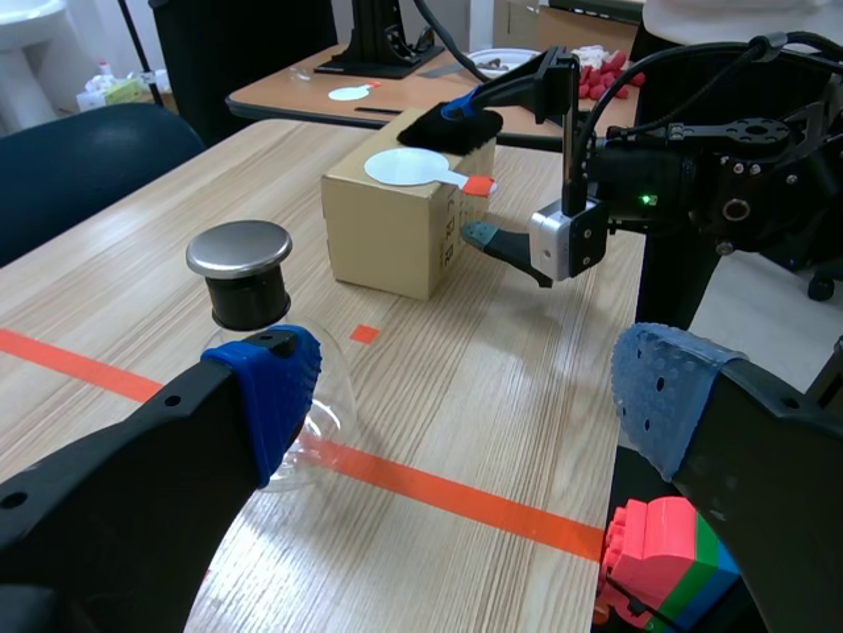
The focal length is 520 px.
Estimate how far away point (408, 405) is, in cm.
37.2
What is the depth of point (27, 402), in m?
0.379
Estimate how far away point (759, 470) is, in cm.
8.4
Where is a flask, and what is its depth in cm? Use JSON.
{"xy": [244, 285], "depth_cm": 24.3}
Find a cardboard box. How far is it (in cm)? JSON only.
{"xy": [383, 244], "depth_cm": 43.9}
